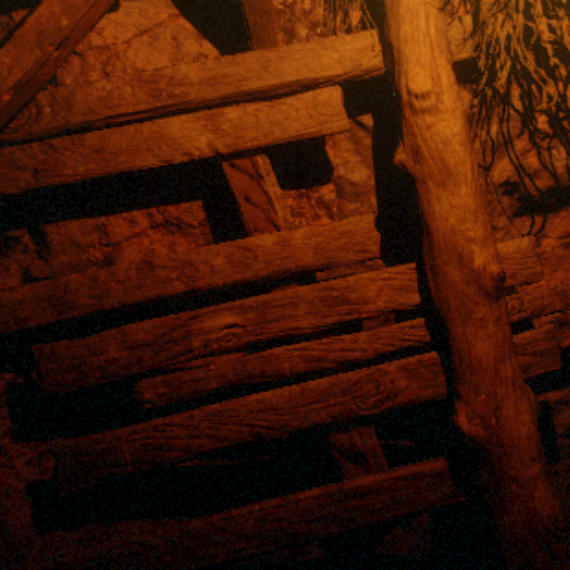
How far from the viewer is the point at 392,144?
11.4 feet

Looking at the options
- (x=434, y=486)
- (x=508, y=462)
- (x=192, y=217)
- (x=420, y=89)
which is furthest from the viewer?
(x=192, y=217)

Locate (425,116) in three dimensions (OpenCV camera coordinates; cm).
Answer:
(70, -84, 276)

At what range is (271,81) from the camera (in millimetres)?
3069

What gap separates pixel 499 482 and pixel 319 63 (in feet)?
7.60

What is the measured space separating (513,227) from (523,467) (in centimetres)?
141

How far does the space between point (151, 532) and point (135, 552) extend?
0.11 metres

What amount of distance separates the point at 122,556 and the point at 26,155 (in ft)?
6.73

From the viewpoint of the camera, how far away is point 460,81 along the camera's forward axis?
10.7 feet

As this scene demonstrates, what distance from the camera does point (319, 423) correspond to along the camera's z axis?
3215 mm

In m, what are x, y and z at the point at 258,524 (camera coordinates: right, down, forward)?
(-0.10, 1.17, 3.25)

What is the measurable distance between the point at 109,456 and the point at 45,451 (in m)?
0.53

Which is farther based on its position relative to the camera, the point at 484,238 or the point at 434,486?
the point at 434,486

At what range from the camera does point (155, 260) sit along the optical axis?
318cm

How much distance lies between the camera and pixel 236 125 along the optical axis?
10.2 ft

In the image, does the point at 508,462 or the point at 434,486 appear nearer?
the point at 508,462

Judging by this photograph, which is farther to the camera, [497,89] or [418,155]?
[497,89]

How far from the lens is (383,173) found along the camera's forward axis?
355cm

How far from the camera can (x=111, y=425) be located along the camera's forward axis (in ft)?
12.0

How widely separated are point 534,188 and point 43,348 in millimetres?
2888

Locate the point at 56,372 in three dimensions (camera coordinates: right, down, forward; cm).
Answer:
(-111, 40, 326)

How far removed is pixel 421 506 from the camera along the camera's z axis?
3.21m

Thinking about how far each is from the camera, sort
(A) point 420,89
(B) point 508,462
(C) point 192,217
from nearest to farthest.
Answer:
(A) point 420,89, (B) point 508,462, (C) point 192,217
